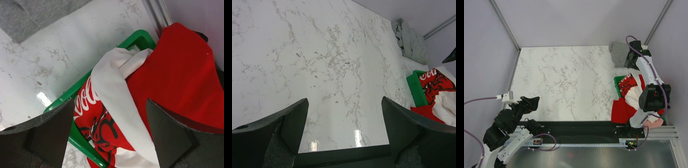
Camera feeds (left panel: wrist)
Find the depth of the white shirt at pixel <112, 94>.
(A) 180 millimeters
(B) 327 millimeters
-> (A) 180 millimeters
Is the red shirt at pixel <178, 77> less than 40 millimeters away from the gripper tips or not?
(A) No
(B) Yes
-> (A) No
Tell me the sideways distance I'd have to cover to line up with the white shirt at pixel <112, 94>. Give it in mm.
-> 3 millimeters to the right
